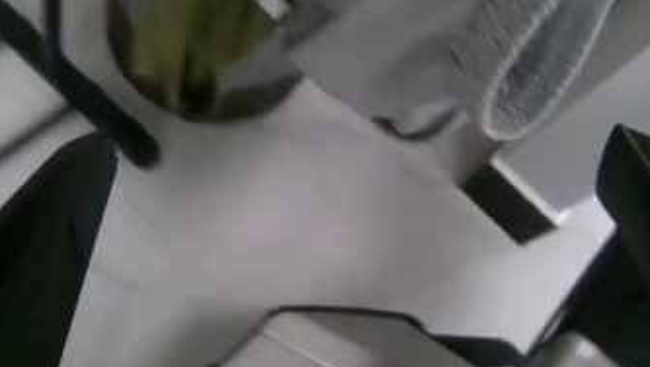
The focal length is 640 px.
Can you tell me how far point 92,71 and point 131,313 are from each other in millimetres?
365

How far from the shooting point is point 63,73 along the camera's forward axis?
0.865 metres

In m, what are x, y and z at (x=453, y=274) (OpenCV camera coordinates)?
(0.201, 0.142, 1.004)

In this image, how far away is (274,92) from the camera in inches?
36.49

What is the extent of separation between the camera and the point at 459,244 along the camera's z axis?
1.035 m

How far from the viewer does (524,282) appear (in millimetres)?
1036

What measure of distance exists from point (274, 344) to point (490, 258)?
1.803ft

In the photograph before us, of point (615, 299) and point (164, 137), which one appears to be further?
point (164, 137)

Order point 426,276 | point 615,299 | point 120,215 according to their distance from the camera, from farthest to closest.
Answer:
1. point 426,276
2. point 120,215
3. point 615,299

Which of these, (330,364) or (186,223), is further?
(186,223)

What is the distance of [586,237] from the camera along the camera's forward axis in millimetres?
1124

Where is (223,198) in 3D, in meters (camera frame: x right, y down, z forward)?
(-0.147, 0.021, 0.916)

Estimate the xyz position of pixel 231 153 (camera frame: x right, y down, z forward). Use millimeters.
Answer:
(-142, -46, 955)

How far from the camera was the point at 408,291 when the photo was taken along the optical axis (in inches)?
37.90

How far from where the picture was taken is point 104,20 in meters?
0.965

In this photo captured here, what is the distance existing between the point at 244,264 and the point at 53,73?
1.232 feet

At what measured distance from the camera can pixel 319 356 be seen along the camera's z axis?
0.600 metres

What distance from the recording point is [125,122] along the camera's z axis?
87.4 cm

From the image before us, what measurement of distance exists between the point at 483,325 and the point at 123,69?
26.06 inches

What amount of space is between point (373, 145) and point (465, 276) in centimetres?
25.8

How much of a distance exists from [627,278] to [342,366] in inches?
10.34

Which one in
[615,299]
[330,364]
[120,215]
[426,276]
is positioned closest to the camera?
[615,299]

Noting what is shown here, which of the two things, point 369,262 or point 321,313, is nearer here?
point 321,313
